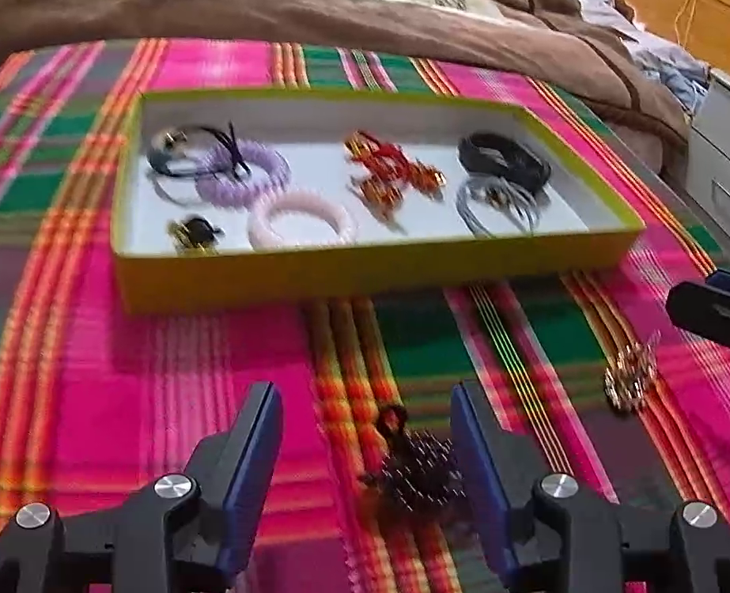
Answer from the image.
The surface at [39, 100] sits 0.28m from the camera.
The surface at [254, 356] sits 0.18m from the camera.
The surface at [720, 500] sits 0.17m from the camera.
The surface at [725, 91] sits 0.82m from the camera.
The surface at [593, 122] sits 0.45m from the camera.
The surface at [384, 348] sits 0.20m from the camera.
